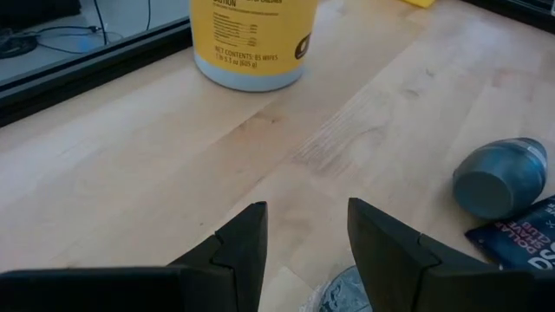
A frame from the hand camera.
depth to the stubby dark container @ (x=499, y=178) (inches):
6.4
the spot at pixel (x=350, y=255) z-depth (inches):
6.7
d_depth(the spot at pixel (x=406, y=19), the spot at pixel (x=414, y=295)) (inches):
12.8
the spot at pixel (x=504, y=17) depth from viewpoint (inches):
17.1
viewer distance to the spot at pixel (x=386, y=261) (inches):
2.9
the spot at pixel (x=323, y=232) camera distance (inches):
6.9
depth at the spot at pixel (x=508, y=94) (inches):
11.8
